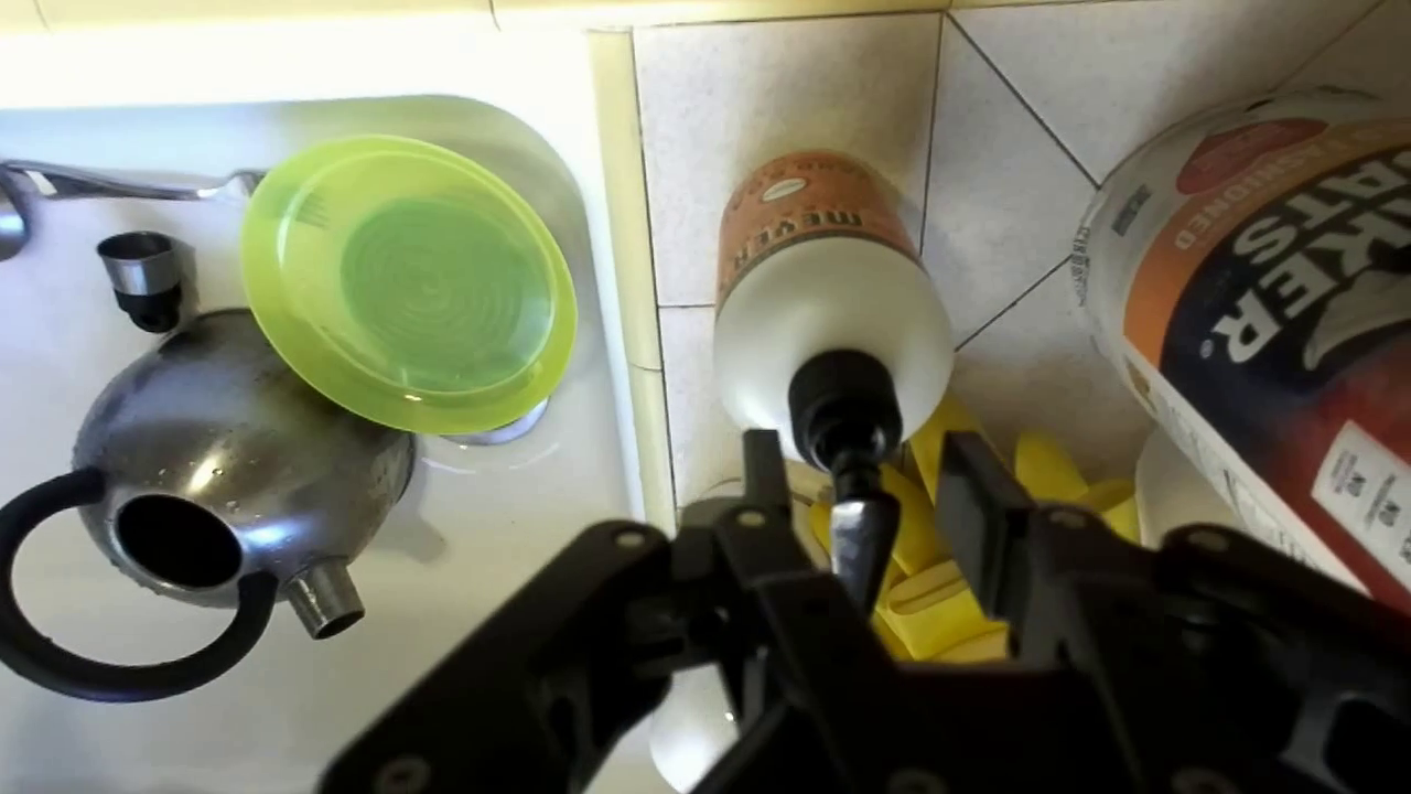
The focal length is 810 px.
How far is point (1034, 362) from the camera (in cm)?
35.1
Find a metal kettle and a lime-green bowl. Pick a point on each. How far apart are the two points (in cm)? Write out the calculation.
Metal kettle: at (233, 486), depth ≈ 48.1 cm
Lime-green bowl: at (409, 285), depth ≈ 47.2 cm
Gap across the image ≈ 16.1 cm
Depth gap = 48.1 − 47.2 = 0.9 cm
Straight-line distance = √(gap across the image² + depth gap²) = √(16.1² + 0.9²) = 16.1 cm
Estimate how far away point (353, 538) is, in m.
0.543
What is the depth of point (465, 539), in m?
0.637
